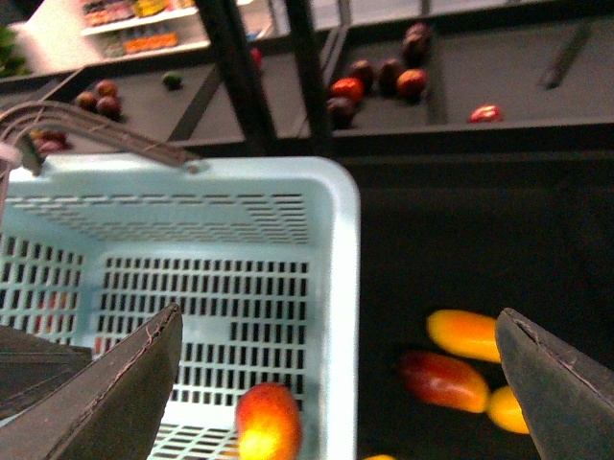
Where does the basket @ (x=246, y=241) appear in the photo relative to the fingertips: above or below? Above
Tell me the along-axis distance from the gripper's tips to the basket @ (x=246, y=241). 33.1cm
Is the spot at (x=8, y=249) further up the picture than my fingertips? Yep
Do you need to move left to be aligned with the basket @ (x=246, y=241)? Yep
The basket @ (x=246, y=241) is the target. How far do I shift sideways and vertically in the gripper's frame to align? Left by 8.5cm; down by 17.6cm
